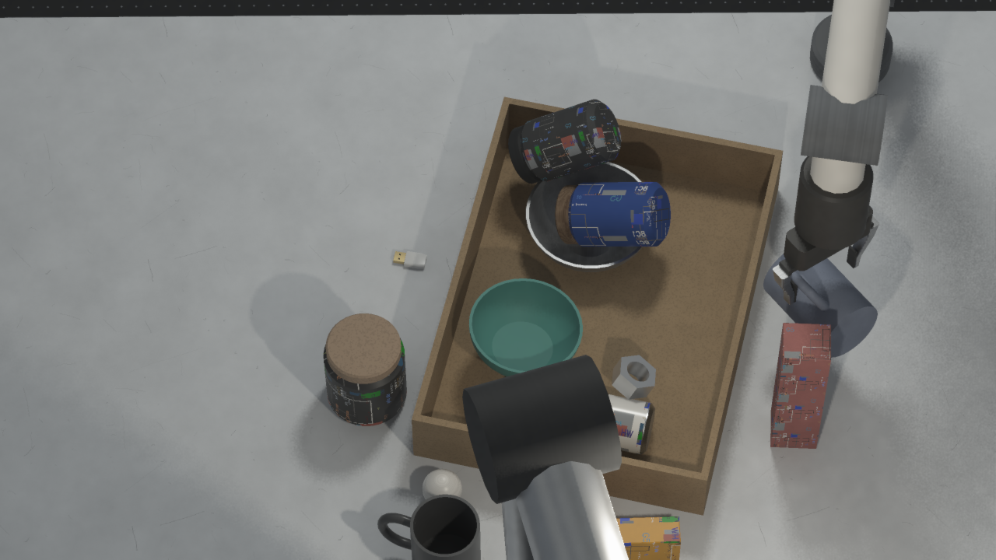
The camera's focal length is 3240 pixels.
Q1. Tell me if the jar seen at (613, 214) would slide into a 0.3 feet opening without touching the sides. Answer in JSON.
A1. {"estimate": true}

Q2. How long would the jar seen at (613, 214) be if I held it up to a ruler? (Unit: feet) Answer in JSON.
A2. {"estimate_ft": 0.4}

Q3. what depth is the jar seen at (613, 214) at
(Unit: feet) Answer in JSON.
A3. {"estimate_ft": 10.9}

